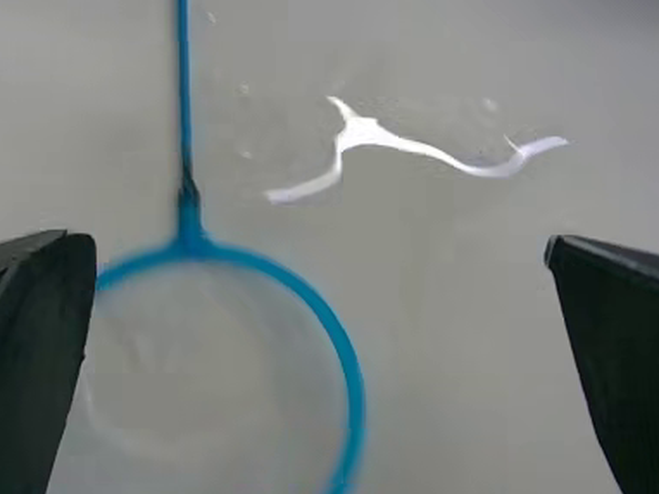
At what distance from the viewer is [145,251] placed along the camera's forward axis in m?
0.15

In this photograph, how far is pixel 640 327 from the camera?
0.258ft

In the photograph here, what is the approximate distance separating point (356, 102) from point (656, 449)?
0.11m

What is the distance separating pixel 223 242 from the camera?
153 millimetres

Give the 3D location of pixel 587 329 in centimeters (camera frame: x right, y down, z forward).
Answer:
(3.4, 1.1, 9.1)

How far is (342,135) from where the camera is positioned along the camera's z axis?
0.16 m

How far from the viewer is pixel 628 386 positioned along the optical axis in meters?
0.08

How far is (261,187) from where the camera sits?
0.509ft

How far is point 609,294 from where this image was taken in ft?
0.28

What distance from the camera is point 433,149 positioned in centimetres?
15.9

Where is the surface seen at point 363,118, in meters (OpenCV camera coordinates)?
(0.008, -0.031, 0.164)

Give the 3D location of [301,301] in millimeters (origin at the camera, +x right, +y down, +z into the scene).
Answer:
(-6, 12, 148)

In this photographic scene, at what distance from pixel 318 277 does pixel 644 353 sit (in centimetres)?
8.3

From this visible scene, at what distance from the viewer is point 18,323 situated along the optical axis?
69mm
